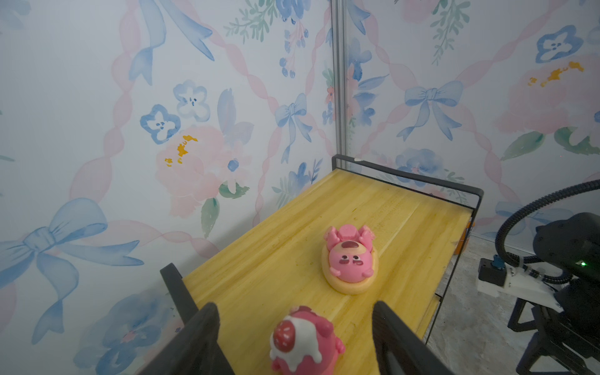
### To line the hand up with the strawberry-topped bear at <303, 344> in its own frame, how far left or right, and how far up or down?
right by 0.5 centimeters, down by 3.2 centimeters

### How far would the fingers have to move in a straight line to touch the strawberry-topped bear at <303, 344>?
approx 3.3 centimeters

